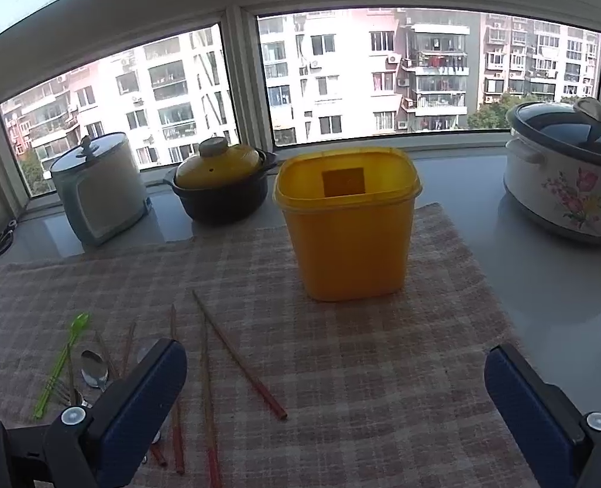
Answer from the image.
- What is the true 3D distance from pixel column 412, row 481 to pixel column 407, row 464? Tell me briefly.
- Roughly 16 mm in a straight line.
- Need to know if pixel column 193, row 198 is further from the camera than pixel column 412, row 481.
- Yep
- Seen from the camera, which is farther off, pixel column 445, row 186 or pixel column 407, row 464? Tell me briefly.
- Pixel column 445, row 186, I'd say.
